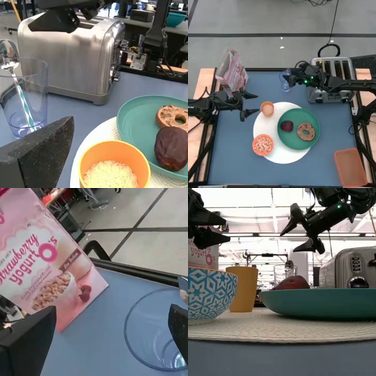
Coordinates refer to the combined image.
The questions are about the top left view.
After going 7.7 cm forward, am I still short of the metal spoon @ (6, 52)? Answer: Yes.
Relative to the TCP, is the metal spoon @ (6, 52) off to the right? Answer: No.
